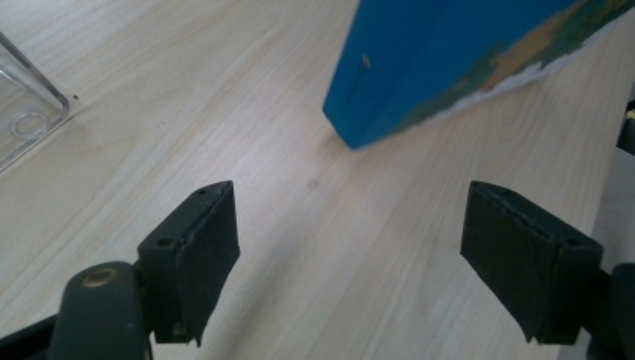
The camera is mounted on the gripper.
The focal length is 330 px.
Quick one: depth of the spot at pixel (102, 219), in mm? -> Approximately 147 millimeters.
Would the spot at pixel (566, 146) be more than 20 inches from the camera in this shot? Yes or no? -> No.
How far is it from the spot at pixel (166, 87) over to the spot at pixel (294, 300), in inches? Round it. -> Approximately 5 inches.
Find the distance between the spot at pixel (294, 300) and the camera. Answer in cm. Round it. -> Approximately 15 centimeters.
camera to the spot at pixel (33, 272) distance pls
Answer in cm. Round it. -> Approximately 14 centimeters.
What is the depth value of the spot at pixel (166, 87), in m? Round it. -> Approximately 0.18 meters.
